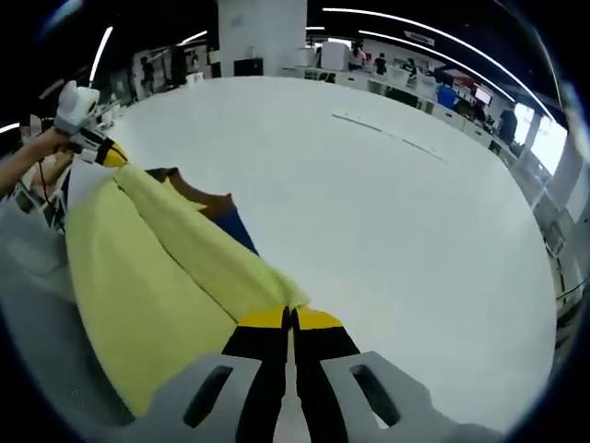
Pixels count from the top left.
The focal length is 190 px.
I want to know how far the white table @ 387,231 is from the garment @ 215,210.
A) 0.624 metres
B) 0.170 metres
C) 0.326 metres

B

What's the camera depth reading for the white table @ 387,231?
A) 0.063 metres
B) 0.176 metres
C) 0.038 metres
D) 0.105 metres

B

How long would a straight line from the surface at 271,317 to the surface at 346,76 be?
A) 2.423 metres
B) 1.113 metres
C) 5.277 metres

A

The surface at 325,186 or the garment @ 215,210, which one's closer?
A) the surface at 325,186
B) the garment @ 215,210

B

